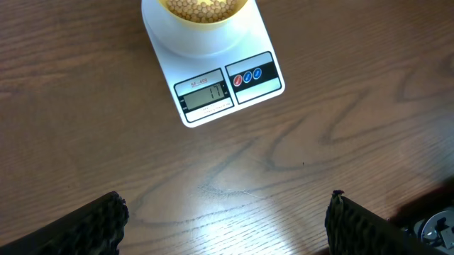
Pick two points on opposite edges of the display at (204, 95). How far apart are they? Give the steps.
True size: about 5.0 cm
Edge pixels: (186, 102), (221, 90)
Apparent size = sqrt((221 - 186)^2 + (102 - 90)^2) = 37 px
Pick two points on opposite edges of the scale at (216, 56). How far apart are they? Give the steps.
True size: about 15.0 cm
Edge pixels: (161, 66), (264, 27)
Apparent size = sqrt((264 - 161)^2 + (66 - 27)^2) = 110 px
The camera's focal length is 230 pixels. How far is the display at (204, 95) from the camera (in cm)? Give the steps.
Distance from the camera = focal length * true size / apparent size = 230 * 5.0 / 37 = 31.1 cm
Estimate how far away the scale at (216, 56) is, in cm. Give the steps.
Distance from the camera = focal length * true size / apparent size = 230 * 15.0 / 110 = 31.4 cm
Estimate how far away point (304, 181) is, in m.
0.340
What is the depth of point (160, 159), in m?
0.319
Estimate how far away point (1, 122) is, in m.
0.299
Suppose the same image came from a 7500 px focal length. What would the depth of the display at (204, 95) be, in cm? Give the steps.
Distance from the camera = focal length * true size / apparent size = 7500 * 5.0 / 37 = 1013.5 cm
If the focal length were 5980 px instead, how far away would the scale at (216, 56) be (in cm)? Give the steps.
Distance from the camera = focal length * true size / apparent size = 5980 * 15.0 / 110 = 815.5 cm
